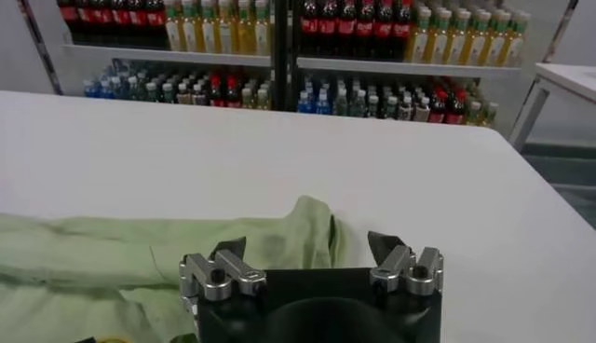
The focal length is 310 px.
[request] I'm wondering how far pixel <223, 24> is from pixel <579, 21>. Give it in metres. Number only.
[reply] 1.79
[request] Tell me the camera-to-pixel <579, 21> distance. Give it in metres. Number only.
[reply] 1.59
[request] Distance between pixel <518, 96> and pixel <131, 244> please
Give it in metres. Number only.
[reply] 1.43
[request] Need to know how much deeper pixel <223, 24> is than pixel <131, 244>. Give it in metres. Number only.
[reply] 0.90
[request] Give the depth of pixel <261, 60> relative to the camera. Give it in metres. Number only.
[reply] 1.24
